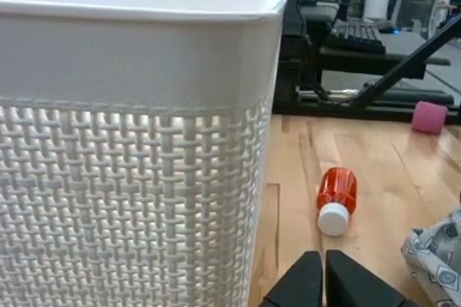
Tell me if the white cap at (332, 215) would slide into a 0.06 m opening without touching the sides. yes
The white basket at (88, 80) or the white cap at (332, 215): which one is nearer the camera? white basket
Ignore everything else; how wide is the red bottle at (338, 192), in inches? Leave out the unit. 1.5
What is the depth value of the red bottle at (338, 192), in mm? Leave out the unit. 412
